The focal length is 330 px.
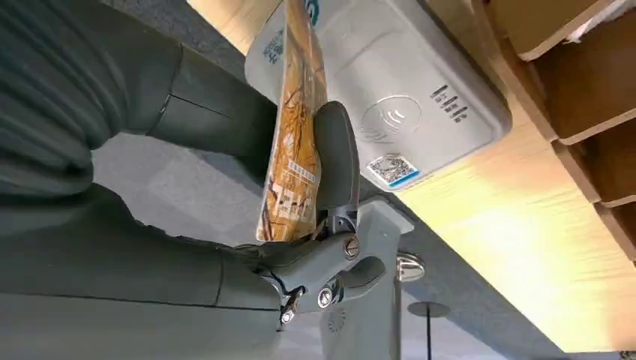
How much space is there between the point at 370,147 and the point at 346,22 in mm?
70

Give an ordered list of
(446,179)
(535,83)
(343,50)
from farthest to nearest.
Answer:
1. (446,179)
2. (343,50)
3. (535,83)

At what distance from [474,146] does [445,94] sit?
3.6 cm

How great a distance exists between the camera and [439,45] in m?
0.14

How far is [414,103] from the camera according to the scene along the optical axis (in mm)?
163

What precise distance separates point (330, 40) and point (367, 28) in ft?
0.06

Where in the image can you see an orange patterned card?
(295, 127)

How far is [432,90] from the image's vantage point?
0.15 meters

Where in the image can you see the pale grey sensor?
(420, 98)

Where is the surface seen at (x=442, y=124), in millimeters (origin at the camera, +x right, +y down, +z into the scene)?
(64, -30, 167)

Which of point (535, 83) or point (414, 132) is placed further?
point (414, 132)

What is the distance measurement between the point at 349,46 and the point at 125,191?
2146 mm

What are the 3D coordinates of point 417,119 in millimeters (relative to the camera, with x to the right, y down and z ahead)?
(52, -33, 169)

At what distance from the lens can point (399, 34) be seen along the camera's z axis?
0.464 ft

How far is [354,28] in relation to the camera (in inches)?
5.68

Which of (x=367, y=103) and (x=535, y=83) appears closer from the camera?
(x=535, y=83)

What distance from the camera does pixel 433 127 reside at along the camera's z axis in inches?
6.70

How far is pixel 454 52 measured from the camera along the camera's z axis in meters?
0.15

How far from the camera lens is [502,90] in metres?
0.17
